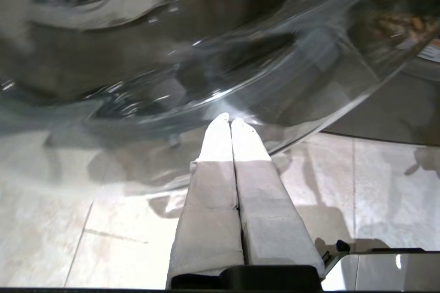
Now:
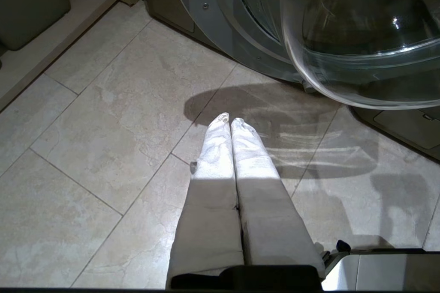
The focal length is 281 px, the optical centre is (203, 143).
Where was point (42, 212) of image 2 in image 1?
out of view
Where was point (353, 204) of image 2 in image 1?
[298, 207]
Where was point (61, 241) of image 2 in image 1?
out of view
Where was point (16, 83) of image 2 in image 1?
out of view
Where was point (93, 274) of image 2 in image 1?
out of view
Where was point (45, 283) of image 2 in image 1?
out of view
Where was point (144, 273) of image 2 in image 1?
out of view
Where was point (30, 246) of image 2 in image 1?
out of view
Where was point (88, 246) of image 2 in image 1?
out of view
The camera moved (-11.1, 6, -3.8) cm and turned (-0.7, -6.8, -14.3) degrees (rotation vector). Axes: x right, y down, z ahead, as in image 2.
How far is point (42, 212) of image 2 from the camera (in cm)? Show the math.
Match in image 1: out of view, so can't triangulate
Depth ≈ 69.9 cm
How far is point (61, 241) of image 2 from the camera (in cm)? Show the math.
Match in image 1: out of view, so can't triangulate
Depth ≈ 67.4 cm
